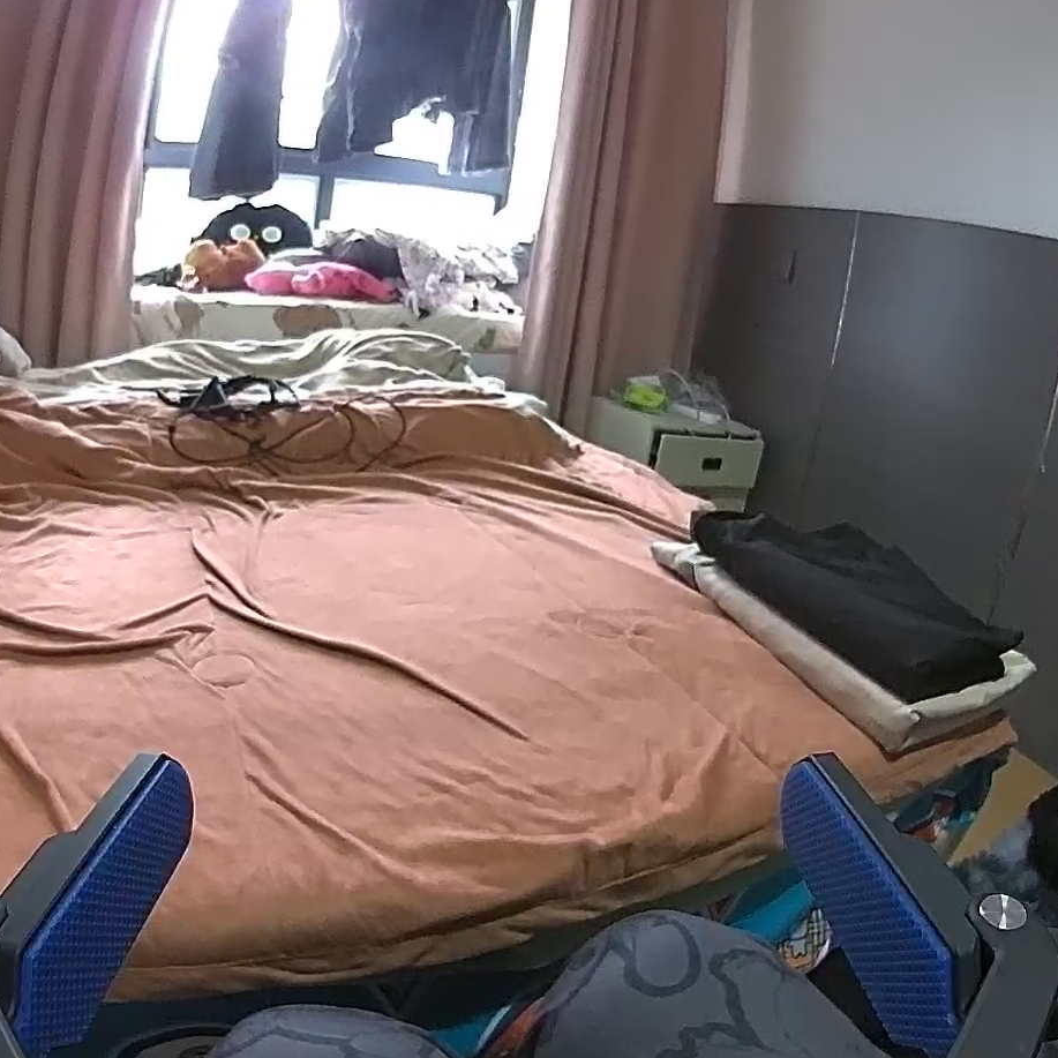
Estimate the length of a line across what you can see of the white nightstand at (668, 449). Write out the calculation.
Actual size ≈ 52.7 cm
Endpoints: (586, 429), (758, 472)
Size in the image = sqrt((758 - 586)^2 + (472 - 429)^2) = 177 px
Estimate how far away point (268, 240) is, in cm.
220.9
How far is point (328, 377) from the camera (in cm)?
135.5
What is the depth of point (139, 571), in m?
0.716
